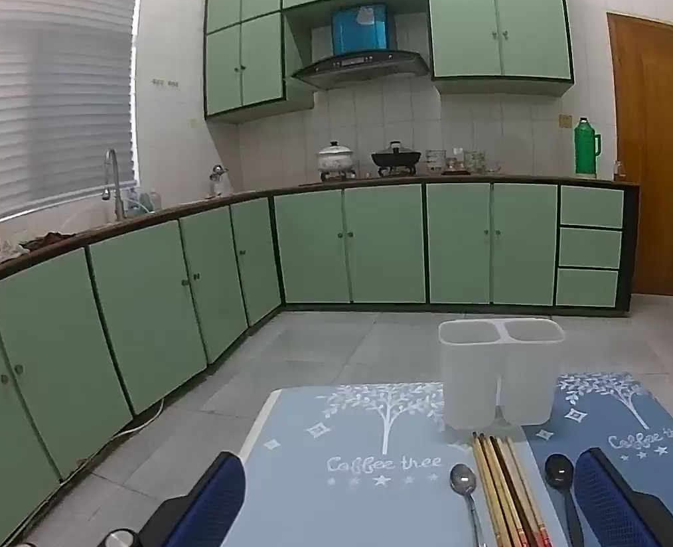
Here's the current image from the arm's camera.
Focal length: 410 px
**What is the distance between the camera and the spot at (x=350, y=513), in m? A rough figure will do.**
~0.36 metres

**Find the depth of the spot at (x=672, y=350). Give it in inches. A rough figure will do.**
~58 inches

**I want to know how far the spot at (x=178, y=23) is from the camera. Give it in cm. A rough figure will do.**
~223 centimetres

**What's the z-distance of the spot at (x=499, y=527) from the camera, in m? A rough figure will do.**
~0.30 metres

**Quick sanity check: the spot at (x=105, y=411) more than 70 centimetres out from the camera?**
yep

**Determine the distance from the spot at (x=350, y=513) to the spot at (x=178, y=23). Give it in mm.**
~2933 millimetres

